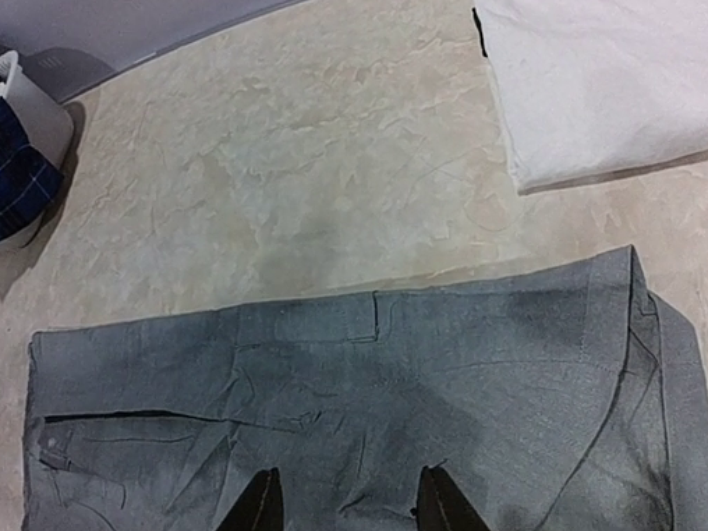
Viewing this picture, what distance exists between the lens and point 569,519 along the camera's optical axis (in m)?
0.230

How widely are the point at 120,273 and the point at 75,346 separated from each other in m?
0.093

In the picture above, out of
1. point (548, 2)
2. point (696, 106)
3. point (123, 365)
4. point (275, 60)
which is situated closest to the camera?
point (696, 106)

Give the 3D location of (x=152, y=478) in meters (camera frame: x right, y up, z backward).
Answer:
(-0.171, -0.184, -0.356)

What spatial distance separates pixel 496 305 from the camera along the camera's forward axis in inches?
10.67

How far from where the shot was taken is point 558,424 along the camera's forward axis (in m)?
0.242

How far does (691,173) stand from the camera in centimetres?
27.7

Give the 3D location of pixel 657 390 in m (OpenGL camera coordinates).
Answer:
(0.178, -0.075, -0.235)

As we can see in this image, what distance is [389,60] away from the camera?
0.411m

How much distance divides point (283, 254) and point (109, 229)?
247 millimetres

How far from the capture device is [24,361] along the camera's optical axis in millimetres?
493

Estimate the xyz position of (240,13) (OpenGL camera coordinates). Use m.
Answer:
(-0.143, 0.319, -0.533)

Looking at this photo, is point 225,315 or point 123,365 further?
point 123,365

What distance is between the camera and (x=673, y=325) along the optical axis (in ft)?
0.763

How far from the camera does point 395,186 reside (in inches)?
14.44

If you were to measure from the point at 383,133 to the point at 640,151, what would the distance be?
8.07 inches

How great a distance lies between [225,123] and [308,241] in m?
0.184

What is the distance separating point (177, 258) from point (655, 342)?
1.307 ft

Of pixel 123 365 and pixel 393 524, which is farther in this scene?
pixel 123 365

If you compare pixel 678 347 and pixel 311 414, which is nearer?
pixel 678 347

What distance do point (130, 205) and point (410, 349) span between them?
36.2 cm

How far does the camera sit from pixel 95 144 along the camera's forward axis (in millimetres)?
567

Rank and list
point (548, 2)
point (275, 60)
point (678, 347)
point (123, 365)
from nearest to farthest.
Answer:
point (678, 347) < point (548, 2) < point (123, 365) < point (275, 60)
